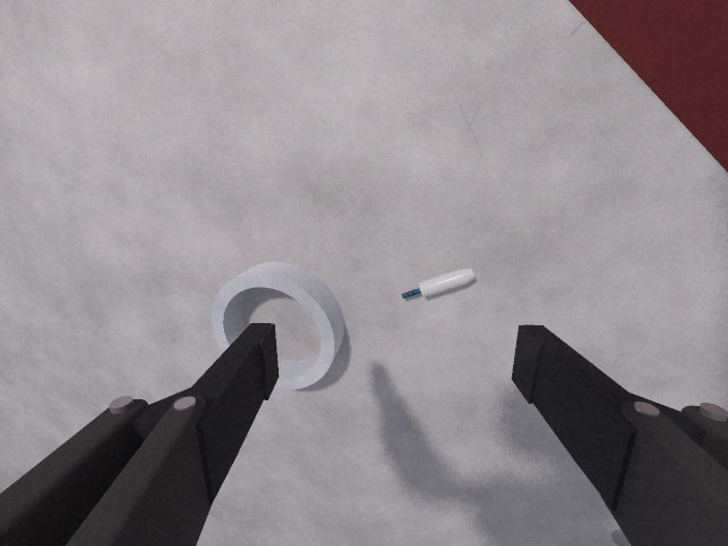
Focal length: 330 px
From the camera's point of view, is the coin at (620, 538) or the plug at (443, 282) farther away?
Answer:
the coin
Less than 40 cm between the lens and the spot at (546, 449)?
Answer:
yes
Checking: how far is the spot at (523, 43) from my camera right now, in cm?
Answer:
roughly 16.7 cm
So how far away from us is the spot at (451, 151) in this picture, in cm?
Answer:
roughly 19.2 cm
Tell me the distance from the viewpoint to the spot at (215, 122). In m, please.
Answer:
roughly 0.216 m
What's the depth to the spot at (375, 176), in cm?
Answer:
roughly 20.6 cm
